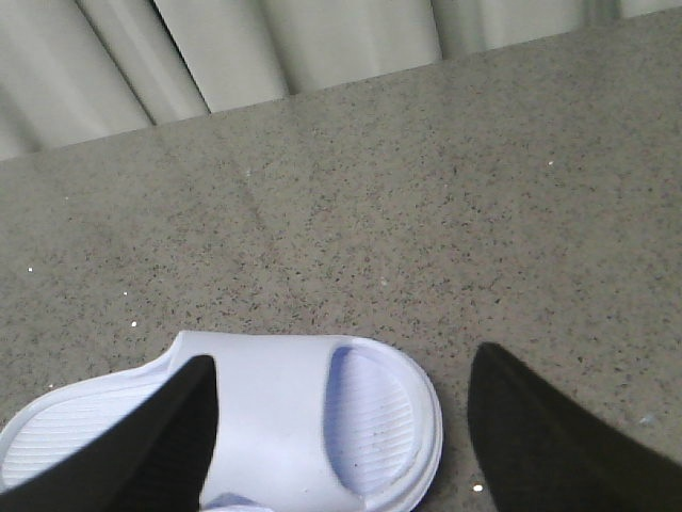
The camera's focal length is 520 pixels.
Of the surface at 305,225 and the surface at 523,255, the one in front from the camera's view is the surface at 523,255.
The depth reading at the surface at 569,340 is 0.267 m.
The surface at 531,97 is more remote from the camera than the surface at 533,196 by 0.088 m.
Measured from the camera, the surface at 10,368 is 0.377 m away.
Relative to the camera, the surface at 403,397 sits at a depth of 0.245 m.
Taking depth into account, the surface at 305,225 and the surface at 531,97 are 0.219 m apart.
